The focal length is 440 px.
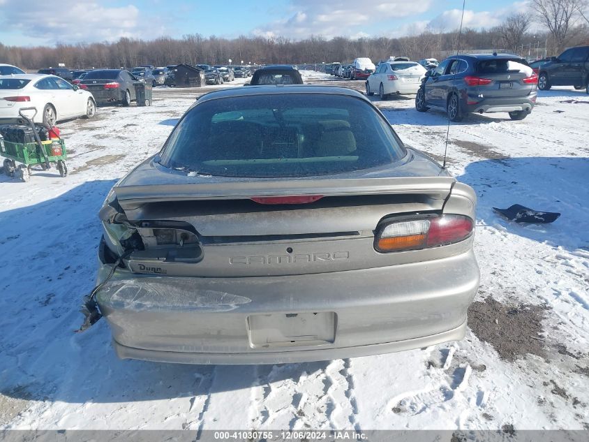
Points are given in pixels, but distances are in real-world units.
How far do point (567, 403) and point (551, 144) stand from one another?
24.2 feet

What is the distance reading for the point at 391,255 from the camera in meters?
2.21

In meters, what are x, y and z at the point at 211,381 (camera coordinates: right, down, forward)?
(-0.49, 0.95, 2.61)

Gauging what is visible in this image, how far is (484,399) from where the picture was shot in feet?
7.87

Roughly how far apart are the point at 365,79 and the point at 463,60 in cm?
2347

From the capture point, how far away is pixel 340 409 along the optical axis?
7.76ft

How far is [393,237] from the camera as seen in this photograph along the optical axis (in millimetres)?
2198

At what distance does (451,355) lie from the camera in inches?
109

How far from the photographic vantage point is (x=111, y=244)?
2425 millimetres

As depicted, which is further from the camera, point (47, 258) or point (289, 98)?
point (47, 258)

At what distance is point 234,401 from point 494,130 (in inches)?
387

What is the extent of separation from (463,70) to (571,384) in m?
10.0

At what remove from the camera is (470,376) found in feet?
8.44

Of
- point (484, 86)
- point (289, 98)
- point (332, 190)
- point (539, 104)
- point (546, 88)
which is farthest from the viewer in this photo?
point (546, 88)

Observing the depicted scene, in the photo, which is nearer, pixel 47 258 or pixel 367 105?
pixel 367 105

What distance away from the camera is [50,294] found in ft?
11.5

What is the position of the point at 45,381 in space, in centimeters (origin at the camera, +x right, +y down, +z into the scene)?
(-148, 95, 260)

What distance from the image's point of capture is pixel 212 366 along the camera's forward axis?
2.75 m

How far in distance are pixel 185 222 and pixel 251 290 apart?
47 centimetres

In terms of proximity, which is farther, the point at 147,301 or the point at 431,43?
the point at 431,43

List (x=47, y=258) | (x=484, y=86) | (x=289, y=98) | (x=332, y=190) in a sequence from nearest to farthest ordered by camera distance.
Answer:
1. (x=332, y=190)
2. (x=289, y=98)
3. (x=47, y=258)
4. (x=484, y=86)

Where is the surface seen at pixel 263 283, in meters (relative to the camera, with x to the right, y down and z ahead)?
(-0.15, 0.31, 2.16)

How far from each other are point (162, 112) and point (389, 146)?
1463 centimetres
